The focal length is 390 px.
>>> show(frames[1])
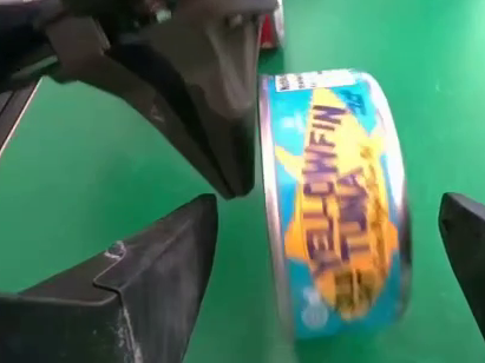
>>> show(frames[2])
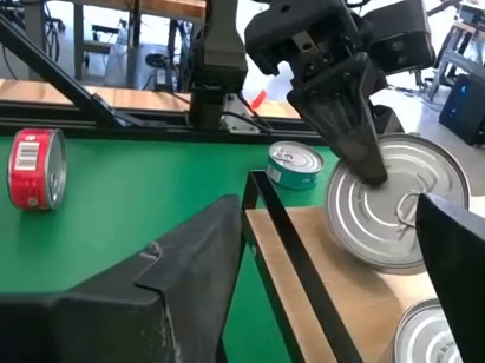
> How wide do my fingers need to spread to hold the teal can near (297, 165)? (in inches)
3.1 inches
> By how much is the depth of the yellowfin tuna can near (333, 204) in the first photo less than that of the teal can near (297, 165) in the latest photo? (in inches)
18.2 inches
